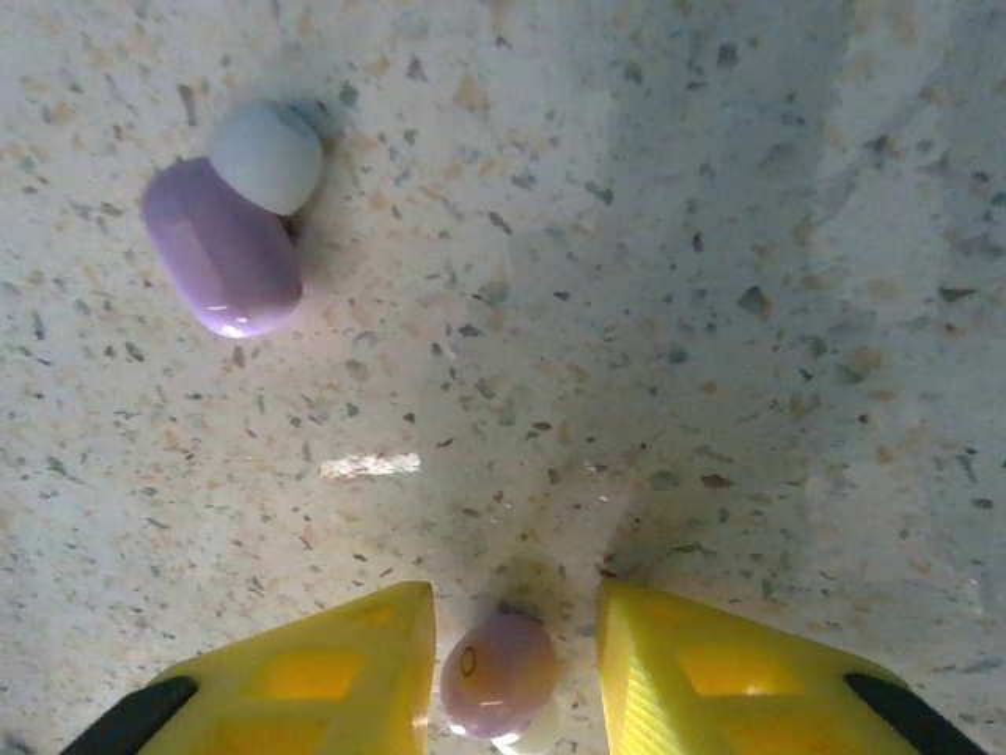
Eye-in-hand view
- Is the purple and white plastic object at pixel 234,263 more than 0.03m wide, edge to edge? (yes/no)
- no
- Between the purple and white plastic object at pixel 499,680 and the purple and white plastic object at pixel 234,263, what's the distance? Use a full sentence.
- The actual distance between the purple and white plastic object at pixel 499,680 and the purple and white plastic object at pixel 234,263 is close to 0.063m.
